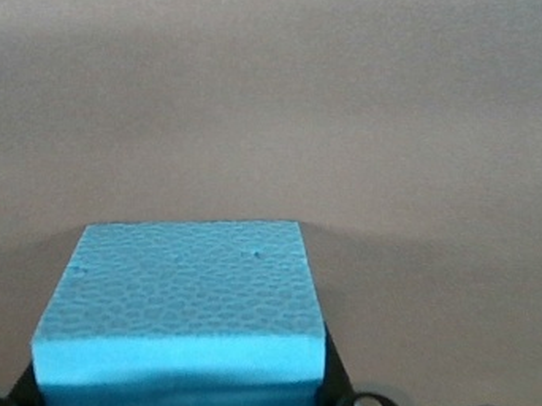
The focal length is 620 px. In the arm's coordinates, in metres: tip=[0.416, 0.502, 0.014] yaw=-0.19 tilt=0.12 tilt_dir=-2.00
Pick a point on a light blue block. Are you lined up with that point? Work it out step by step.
Light blue block: at (183, 300)
Spot straight below the gripper: (191, 344)
Offset right in the picture ≈ 0.001 m
Offset up in the picture ≈ 0.029 m
Picture right, in the arm's axes = (cos(yaw), sin(yaw)) = (cos(-0.19), sin(-0.19)) = (0.982, -0.189)
Picture up, in the arm's axes = (-sin(yaw), cos(yaw)) = (0.189, 0.982)
Move = offset right · picture right + offset up · picture up = 0.001 · (0.982, -0.189) + 0.029 · (0.189, 0.982) = (0.006, 0.028) m
New position = tip + move = (0.416, 0.502) + (0.006, 0.028) = (0.422, 0.530) m
Distance to move = √(0.006² + 0.028²) = 0.029 m
Lined up (within 0.02 m)? 0.029 ≥ 0.02, so no
